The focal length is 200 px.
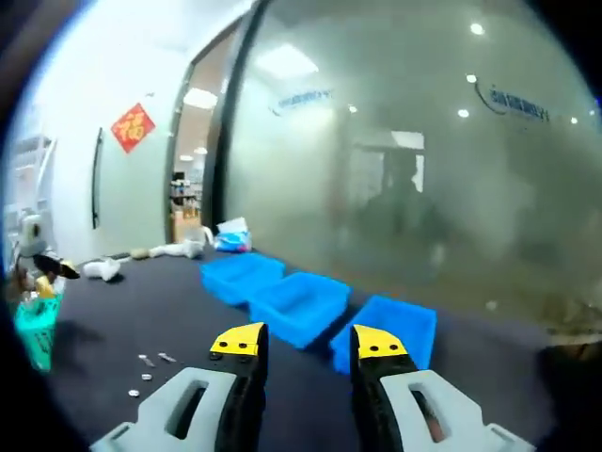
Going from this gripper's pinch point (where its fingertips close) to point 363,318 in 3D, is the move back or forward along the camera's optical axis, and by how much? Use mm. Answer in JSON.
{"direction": "forward", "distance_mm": 152}

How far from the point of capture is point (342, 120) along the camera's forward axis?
0.47 meters

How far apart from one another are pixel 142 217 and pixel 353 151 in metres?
1.67

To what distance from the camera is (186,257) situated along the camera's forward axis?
551 millimetres

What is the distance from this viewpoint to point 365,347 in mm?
78

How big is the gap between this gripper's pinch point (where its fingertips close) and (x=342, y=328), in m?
0.23

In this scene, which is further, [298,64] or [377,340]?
[298,64]

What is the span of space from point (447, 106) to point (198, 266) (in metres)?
0.77

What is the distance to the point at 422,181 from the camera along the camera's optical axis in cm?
38.7

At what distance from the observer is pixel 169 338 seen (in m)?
0.22

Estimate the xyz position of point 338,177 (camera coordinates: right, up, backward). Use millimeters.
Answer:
(73, 145, -510)

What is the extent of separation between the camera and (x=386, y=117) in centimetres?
40.8

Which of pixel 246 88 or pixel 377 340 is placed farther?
pixel 246 88

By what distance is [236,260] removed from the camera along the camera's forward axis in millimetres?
466

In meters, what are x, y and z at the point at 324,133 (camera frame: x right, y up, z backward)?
(0.038, 0.280, -0.514)

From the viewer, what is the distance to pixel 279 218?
65.0 centimetres

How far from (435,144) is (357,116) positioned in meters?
0.21

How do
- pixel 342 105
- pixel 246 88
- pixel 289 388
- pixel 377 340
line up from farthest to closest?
pixel 246 88
pixel 342 105
pixel 289 388
pixel 377 340

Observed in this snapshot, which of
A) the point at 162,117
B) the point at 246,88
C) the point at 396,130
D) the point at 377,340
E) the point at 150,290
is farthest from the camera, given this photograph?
the point at 162,117

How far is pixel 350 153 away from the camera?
0.48m

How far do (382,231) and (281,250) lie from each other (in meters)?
0.34

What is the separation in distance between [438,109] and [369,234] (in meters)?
0.36

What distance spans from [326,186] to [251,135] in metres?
0.41

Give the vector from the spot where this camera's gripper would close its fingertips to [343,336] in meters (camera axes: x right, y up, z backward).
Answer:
(0.031, -0.078, -0.101)

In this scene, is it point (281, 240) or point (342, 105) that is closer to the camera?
point (342, 105)

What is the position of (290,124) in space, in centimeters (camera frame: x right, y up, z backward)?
(-6.5, 34.8, -57.6)

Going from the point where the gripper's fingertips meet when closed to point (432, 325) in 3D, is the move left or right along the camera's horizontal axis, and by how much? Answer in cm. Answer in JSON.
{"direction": "right", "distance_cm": 17.5}
